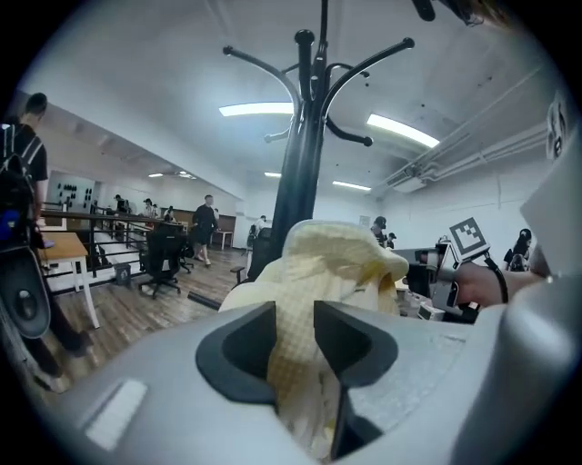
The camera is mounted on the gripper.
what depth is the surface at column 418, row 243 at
2.719 metres.
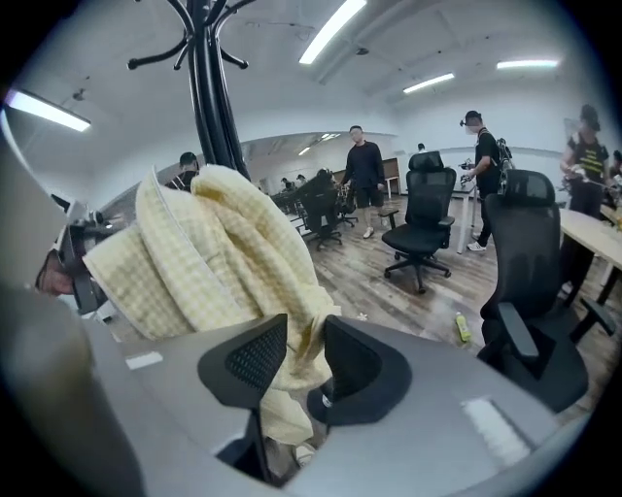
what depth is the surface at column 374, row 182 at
1.973 metres.
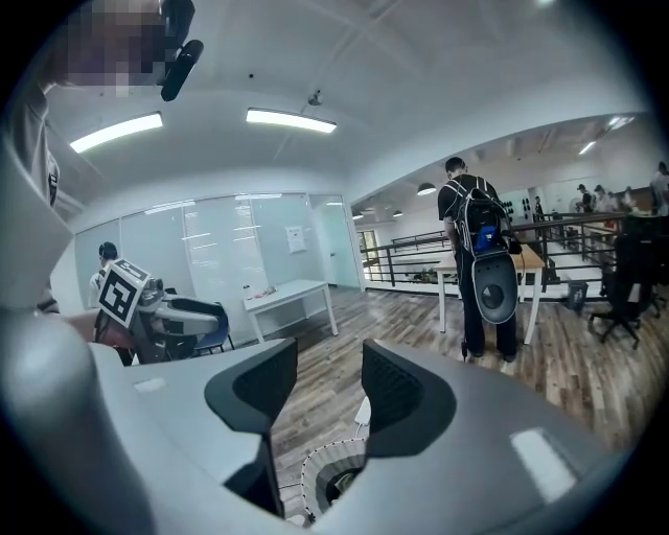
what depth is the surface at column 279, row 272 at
2.603 metres.
